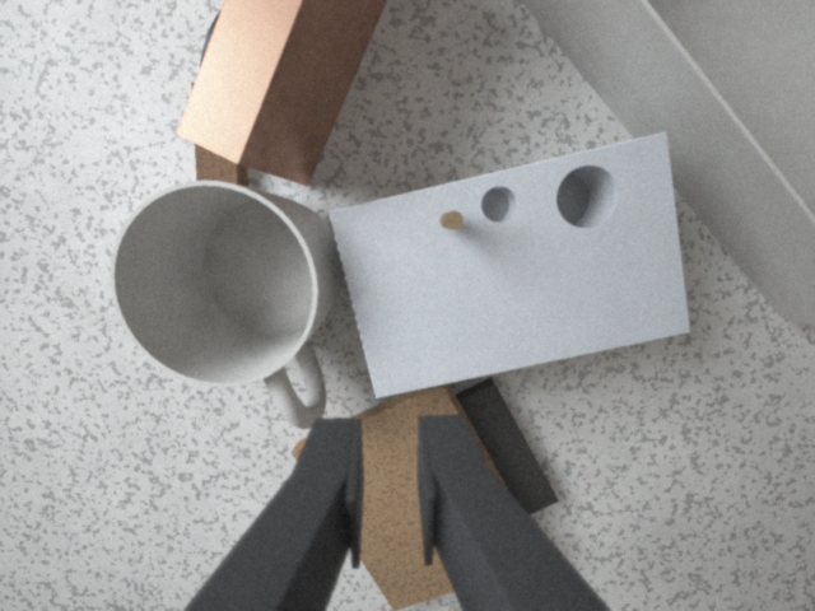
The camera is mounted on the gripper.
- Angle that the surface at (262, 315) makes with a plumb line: 90 degrees
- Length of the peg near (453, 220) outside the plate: 2.8 cm
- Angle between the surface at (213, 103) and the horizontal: 0 degrees
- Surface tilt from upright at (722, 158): 0 degrees
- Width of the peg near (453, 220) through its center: 0.6 cm
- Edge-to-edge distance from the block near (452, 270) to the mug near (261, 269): 0.7 cm
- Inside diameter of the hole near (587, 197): 2.4 cm
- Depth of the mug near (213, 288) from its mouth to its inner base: 6.9 cm
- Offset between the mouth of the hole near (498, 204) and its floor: 1.4 cm
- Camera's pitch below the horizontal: 79 degrees
